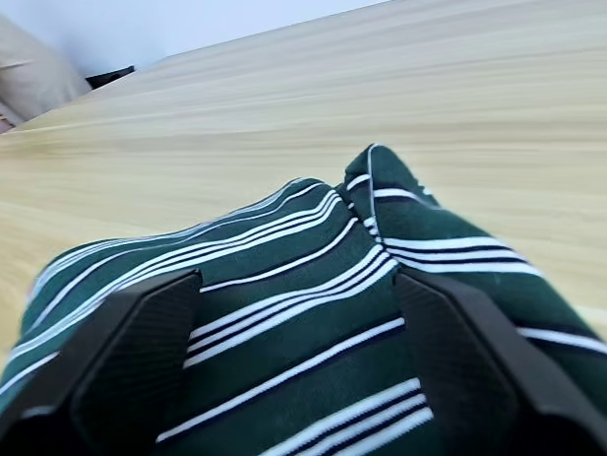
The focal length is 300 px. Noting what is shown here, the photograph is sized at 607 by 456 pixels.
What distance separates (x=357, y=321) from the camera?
0.098 meters

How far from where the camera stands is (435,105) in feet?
0.734

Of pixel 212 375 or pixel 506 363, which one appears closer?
pixel 506 363

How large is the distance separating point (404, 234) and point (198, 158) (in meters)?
0.215

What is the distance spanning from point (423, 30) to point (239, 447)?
1.400 ft

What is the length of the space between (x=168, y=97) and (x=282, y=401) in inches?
19.86

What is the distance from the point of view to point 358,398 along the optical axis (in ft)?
0.272

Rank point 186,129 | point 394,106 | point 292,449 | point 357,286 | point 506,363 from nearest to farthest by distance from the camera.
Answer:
point 506,363 → point 292,449 → point 357,286 → point 394,106 → point 186,129

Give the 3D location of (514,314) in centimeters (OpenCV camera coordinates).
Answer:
(6.0, 2.5, 8.5)

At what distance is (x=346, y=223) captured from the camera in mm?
133

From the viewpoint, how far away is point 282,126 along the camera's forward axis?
275 mm

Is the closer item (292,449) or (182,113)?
(292,449)

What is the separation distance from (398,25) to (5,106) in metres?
1.009

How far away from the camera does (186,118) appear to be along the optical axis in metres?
0.366

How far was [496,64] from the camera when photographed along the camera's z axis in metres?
0.242

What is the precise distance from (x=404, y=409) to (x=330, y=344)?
27 mm

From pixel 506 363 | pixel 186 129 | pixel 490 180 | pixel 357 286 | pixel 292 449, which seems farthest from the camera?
pixel 186 129

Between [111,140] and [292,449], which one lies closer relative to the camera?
[292,449]

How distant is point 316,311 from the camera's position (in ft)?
0.339

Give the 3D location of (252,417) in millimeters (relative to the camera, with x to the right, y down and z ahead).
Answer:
(-15, 57, 86)

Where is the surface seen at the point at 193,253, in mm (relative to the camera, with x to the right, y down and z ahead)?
(-52, 12, 139)

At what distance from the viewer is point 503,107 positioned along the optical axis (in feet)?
0.644

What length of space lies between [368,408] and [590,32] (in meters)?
0.336
